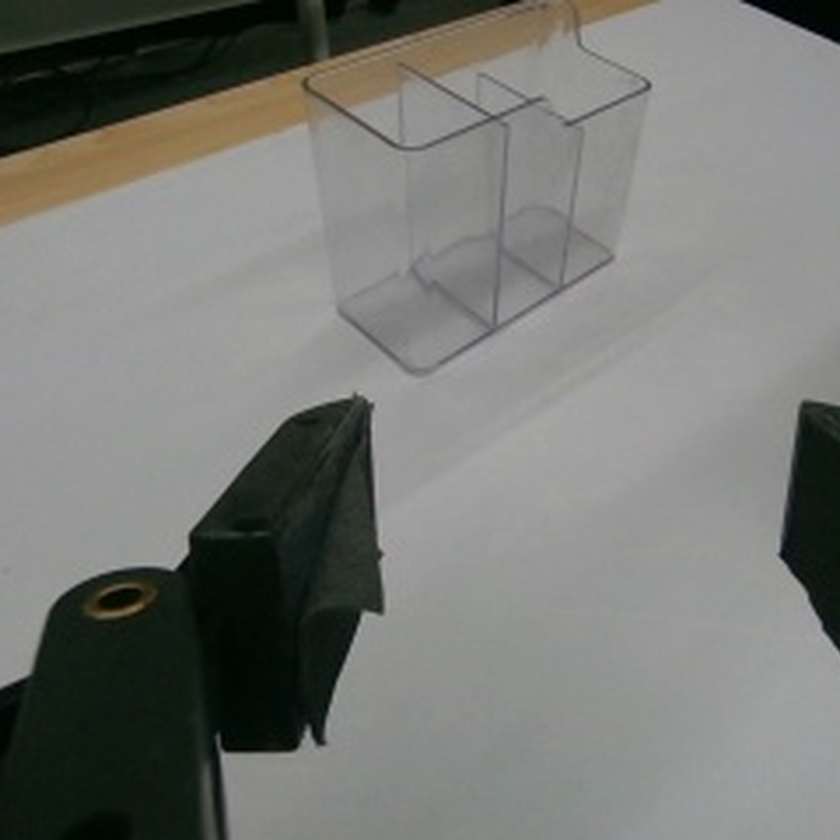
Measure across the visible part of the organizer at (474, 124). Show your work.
Real size ≈ 13.4 cm
Edge pixels: (325, 236), (637, 132)
Size in the image = √((637 − 325)² + (236 − 132)²) = 329 px
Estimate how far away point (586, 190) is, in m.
0.31
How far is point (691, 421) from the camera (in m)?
0.30
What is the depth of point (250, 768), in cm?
20.8
